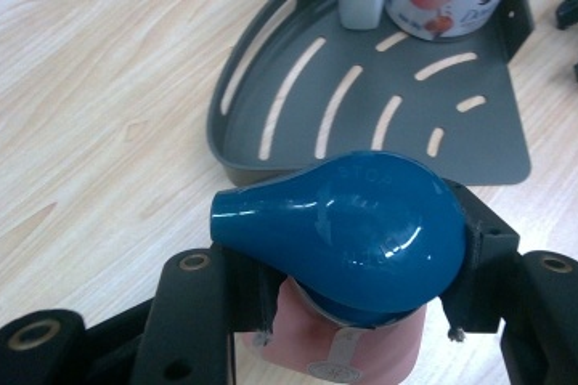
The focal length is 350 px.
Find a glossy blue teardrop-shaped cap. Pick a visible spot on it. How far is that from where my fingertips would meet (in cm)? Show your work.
Where the fingertips would meet: at (352, 198), depth ≈ 11.2 cm
Glossy blue teardrop-shaped cap: at (352, 223), depth ≈ 7.6 cm
Forward = object depth - fingertip depth = 7.6 - 11.2 = -3.6 cm
Right of the fingertips ≈ -0.3 cm
Down from the fingertips ≈ 0.5 cm
Total distance = √(forward² + right² + down²) = √((-3.6)² + (-0.3)² + 0.5²) = 3.6 cm
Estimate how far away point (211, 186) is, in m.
0.246
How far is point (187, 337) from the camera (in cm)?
5.4
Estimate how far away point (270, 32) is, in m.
0.280
